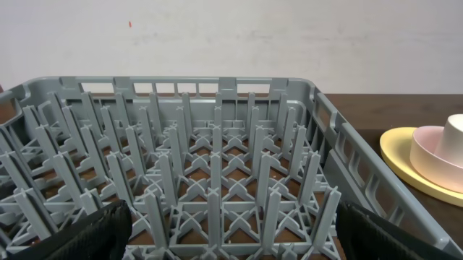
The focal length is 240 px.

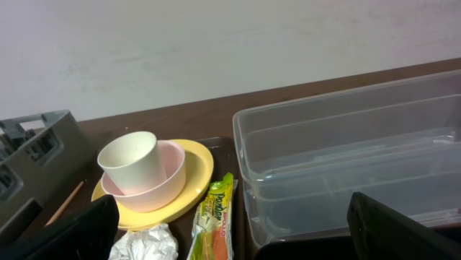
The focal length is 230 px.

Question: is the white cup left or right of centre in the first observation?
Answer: Right

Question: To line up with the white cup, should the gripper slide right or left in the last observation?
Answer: Left

